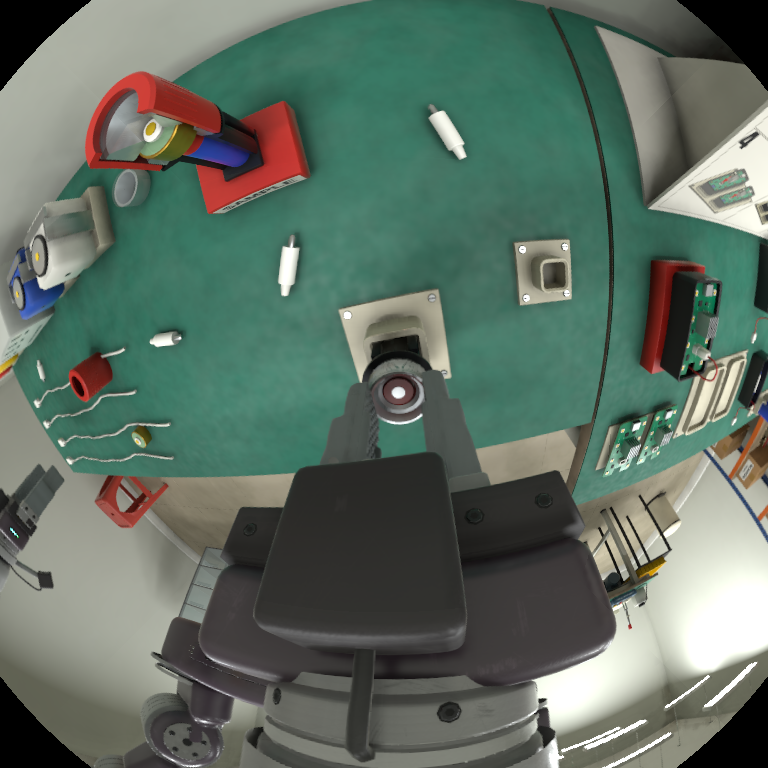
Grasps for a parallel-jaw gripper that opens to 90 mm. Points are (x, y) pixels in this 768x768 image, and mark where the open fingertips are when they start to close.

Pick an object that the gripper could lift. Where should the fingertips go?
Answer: [[164, 320], [172, 352]]

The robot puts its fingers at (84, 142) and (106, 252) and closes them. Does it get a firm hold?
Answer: No

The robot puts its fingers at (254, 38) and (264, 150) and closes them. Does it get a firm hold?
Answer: No

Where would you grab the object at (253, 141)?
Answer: [[110, 188], [241, 72]]

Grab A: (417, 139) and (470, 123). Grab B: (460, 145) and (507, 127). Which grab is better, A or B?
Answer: A

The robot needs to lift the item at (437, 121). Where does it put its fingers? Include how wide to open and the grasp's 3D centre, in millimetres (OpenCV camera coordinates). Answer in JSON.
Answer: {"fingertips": [[423, 141], [466, 125]], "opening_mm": 34, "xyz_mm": [41, -171, 142]}

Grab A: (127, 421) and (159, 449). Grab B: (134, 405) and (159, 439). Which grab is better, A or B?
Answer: A

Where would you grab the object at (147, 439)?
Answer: [[132, 418], [157, 448]]

